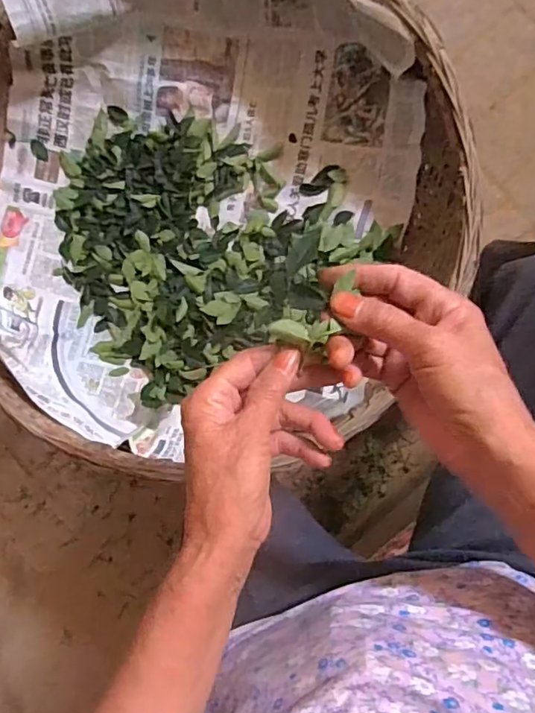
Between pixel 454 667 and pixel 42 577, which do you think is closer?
pixel 454 667

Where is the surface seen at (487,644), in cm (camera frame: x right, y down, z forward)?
(13.2, 17.4, 31.6)

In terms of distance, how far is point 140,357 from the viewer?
2.307 ft

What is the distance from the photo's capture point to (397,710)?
28.0 centimetres

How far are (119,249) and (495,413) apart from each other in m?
0.57

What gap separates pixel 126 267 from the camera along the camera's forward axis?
28.86 inches

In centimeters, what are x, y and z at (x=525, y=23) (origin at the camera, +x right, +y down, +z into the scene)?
(48.9, -62.5, 111.8)

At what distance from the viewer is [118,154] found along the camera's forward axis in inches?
29.05

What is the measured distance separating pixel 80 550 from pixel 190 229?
0.81 metres

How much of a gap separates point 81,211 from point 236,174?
0.21 meters

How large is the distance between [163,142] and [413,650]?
2.155 feet

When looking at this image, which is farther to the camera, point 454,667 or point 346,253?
point 346,253

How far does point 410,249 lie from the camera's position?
2.219ft

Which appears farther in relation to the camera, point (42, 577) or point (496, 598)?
point (42, 577)

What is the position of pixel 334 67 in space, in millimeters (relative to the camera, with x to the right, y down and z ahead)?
(78, -338, 688)

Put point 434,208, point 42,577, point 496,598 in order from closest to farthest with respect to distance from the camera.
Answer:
point 496,598 < point 434,208 < point 42,577

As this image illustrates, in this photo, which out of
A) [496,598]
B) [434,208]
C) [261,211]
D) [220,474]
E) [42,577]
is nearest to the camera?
[220,474]

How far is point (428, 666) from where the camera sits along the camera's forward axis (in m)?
0.29

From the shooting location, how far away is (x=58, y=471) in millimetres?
1177

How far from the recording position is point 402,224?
0.66 m

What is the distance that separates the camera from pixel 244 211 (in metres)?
0.72

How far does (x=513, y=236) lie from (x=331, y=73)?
57.0 centimetres

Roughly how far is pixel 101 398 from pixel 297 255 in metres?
0.31
